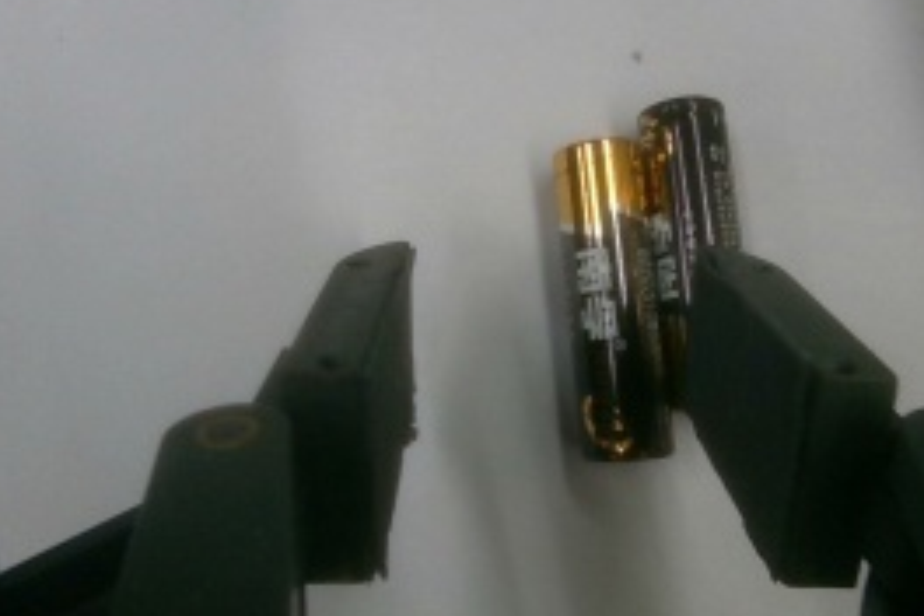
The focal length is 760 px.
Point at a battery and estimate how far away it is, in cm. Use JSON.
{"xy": [600, 173], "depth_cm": 11.5}
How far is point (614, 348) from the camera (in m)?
0.11
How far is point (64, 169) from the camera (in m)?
0.12
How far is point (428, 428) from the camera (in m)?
0.12
